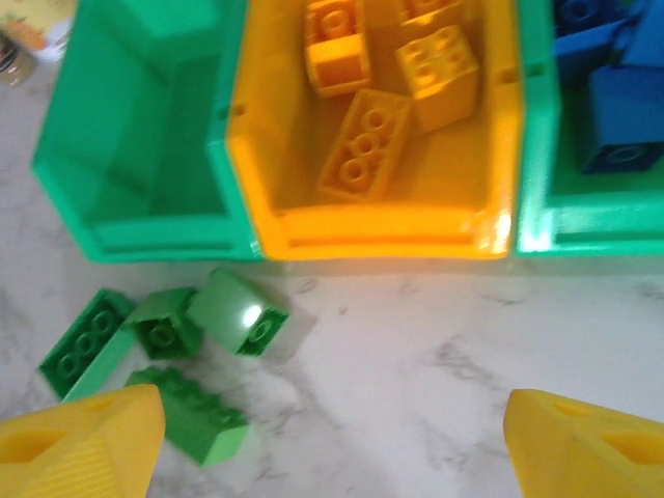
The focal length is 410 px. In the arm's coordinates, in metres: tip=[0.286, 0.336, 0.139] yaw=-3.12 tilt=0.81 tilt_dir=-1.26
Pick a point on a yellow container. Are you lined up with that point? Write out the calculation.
Yellow container: pixel (399, 225)
Where the gripper would land if it went straight down: (407, 401)
Gap right in the image: about 0.007 m
Gap up in the image: about 0.077 m
Image right, in the arm's axes = (cos(yaw), sin(yaw)) = (cos(-3.12), sin(-3.12)) = (-1.000, -0.022)
Image up, in the arm's axes = (-sin(yaw), cos(yaw)) = (0.022, -1.000)
Move = gap right * image right + gap up * image up = 0.007 * (-1.000, -0.022) + 0.077 * (0.022, -1.000) = (-0.005, -0.077) m
New position = tip + move = (0.286, 0.336) + (-0.005, -0.077) = (0.281, 0.259) m
Length of the move = sqrt((-0.005)^2 + (-0.077)^2) = 0.077 m
Lined up (within 0.02 m)? 0.077 >= 0.02, so no
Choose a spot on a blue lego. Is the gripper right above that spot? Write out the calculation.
Blue lego: pixel (618, 119)
Where the gripper would land if it went straight down: (407, 401)
Gap right in the image: about 0.105 m
Gap up in the image: about 0.118 m
Image right, in the arm's axes = (cos(yaw), sin(yaw)) = (cos(-3.12), sin(-3.12)) = (-1.000, -0.022)
Image up, in the arm's axes = (-sin(yaw), cos(yaw)) = (0.022, -1.000)
Move = gap right * image right + gap up * image up = 0.105 * (-1.000, -0.022) + 0.118 * (0.022, -1.000) = (-0.102, -0.120) m
New position = tip + move = (0.286, 0.336) + (-0.102, -0.120) = (0.184, 0.216) m
Length of the move = sqrt((-0.102)^2 + (-0.120)^2) = 0.157 m
Lined up (within 0.02 m)? 0.157 >= 0.02, so no
